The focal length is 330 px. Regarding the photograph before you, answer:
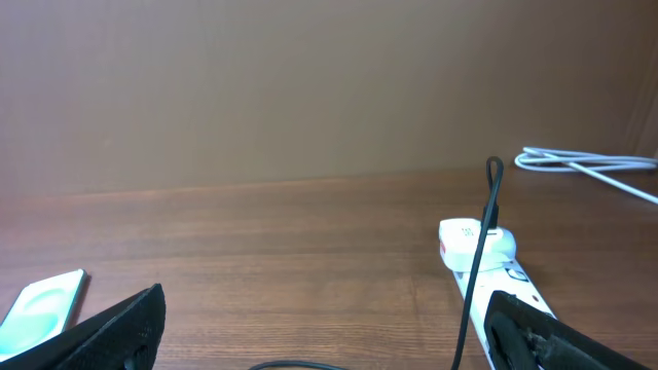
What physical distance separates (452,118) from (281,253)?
367mm

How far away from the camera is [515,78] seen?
1.754 feet

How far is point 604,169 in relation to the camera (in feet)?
1.782

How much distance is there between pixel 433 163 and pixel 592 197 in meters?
0.238

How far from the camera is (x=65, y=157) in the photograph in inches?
25.21

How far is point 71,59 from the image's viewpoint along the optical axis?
1.824 feet

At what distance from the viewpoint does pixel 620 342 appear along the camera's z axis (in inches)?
10.95

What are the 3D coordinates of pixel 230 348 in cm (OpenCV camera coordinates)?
(-8.8, 15.2, 30.7)

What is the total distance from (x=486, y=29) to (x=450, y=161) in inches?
8.69

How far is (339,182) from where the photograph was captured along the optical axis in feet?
1.996

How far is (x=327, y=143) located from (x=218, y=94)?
0.206m

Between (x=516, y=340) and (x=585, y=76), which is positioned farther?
(x=585, y=76)

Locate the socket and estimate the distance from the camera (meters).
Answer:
(483, 258), 0.324 meters

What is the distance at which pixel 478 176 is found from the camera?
1.901 ft

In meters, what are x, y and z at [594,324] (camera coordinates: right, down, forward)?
(0.241, 0.125, 0.296)

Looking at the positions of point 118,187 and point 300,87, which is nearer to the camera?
point 300,87

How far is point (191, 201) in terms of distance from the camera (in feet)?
1.948

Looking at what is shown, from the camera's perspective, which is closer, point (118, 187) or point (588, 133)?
point (588, 133)
